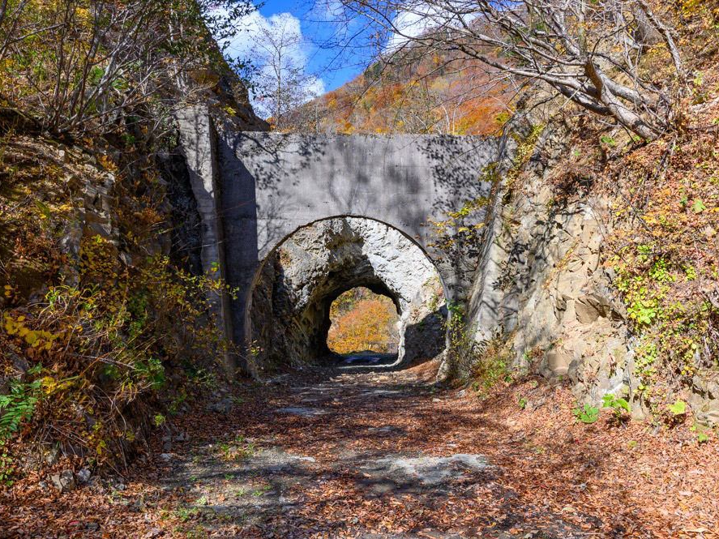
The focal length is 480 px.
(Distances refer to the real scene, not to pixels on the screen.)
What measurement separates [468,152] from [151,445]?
776cm

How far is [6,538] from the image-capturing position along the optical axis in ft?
9.05

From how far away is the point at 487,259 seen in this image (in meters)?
8.82

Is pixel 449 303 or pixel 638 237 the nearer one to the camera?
pixel 638 237

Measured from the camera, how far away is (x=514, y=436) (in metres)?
5.36

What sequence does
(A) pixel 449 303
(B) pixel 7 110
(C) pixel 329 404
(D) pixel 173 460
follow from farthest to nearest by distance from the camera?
(A) pixel 449 303 → (C) pixel 329 404 → (B) pixel 7 110 → (D) pixel 173 460

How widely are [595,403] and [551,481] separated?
136 cm

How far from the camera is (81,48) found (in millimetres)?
6701

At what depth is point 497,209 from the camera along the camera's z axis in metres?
8.98

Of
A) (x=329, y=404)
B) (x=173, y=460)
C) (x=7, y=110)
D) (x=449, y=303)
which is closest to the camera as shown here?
(x=173, y=460)

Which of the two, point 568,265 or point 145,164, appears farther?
point 145,164

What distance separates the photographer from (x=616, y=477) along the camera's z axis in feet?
12.5

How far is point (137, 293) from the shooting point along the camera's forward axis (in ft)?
18.7

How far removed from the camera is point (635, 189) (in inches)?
222

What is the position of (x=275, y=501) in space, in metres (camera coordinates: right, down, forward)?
(-0.67, 1.84, 3.77)

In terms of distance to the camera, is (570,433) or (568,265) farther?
(568,265)

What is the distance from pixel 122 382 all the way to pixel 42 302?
994 mm

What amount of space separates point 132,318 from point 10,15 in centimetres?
379

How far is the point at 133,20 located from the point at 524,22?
508 cm

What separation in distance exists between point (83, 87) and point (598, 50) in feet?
25.3

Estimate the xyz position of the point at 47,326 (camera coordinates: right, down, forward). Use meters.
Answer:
(-2.67, 0.49, 4.07)

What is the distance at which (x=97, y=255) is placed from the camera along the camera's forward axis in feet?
16.7

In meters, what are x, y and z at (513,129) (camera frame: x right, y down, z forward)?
(2.94, -2.68, 9.10)
